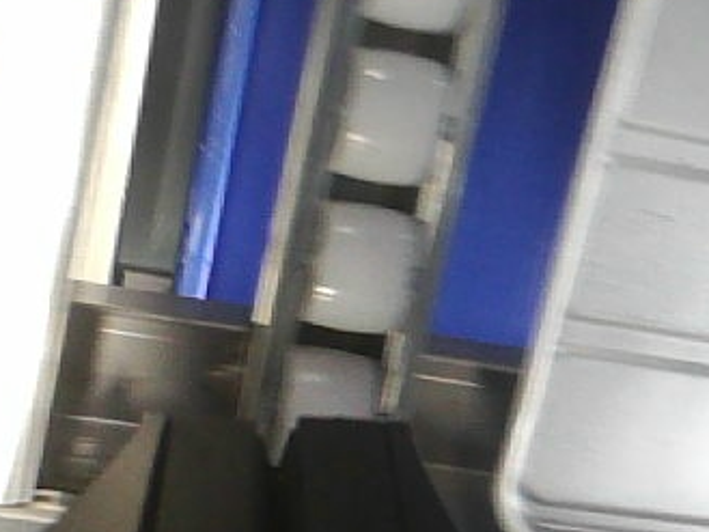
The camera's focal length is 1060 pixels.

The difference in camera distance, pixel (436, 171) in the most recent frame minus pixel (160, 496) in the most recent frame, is 6.0 in.
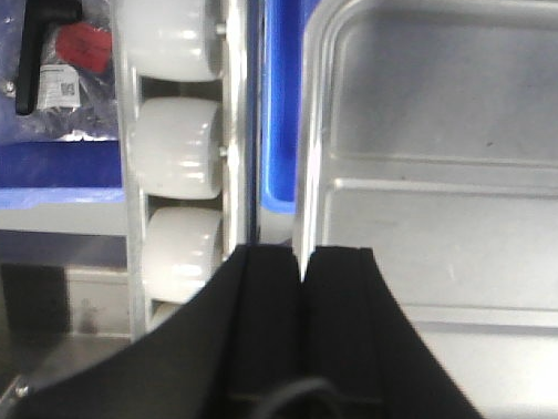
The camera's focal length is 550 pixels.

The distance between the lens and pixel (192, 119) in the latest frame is 6.4 in.
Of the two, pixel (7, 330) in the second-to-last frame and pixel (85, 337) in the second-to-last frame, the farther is pixel (85, 337) in the second-to-last frame.
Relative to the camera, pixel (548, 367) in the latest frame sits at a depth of 6.7 in.
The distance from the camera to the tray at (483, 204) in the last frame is 6.0 in.
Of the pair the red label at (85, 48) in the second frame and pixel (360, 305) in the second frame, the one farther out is the red label at (85, 48) in the second frame.
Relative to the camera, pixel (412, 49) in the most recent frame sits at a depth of 5.3 in.
